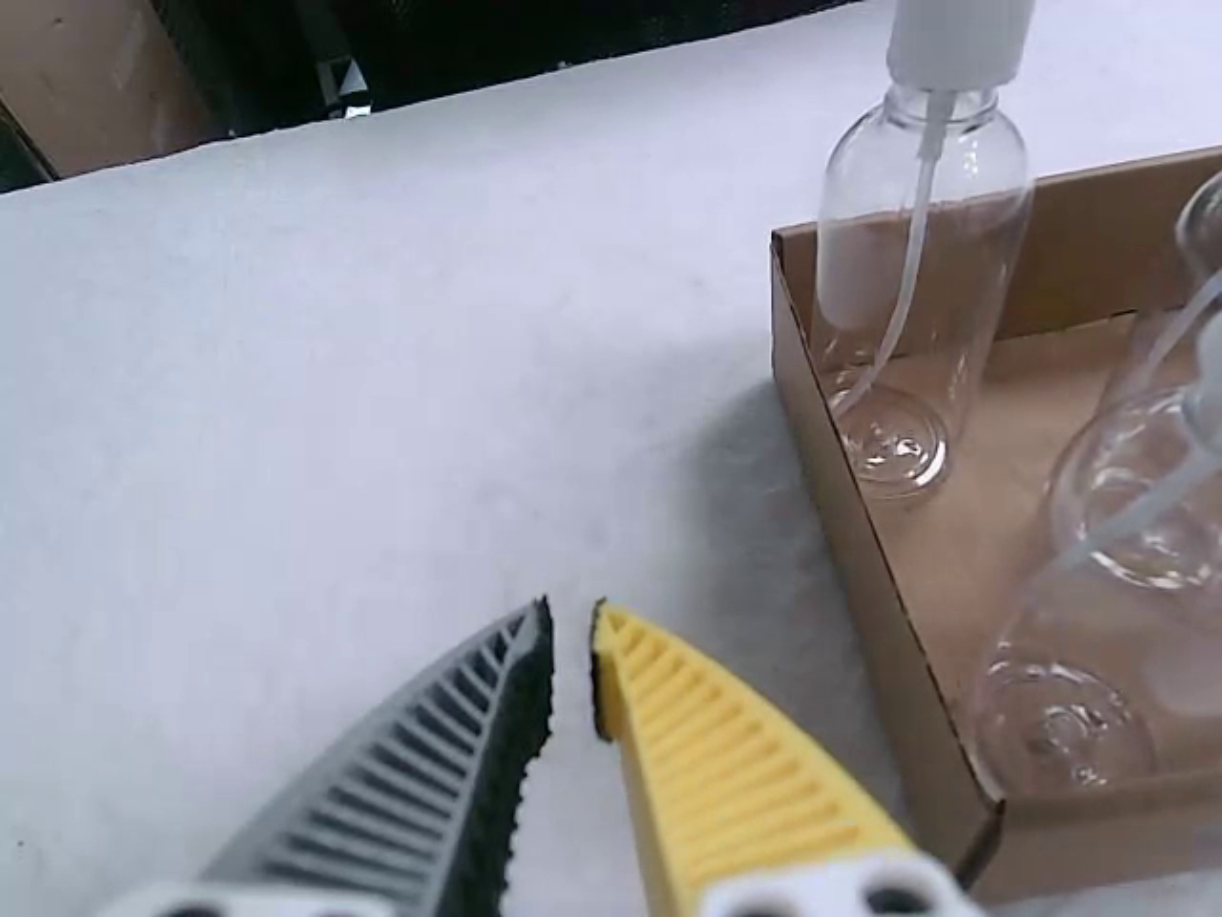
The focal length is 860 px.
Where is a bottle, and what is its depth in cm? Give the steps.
Position in the image: (927, 182)
Edges: (819, 243), (1017, 252)
Apparent size = √((1017 − 819)² + (252 − 243)²) = 198 px
Physical size ≈ 4.0 cm
Depth = focal length × physical size / apparent size = 860 × 4.0 / 198 = 17.4 cm
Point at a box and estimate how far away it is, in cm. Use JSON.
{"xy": [927, 572], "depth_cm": 21.0}
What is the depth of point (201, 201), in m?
0.378
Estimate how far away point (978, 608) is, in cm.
20.1
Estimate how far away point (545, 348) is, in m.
0.283
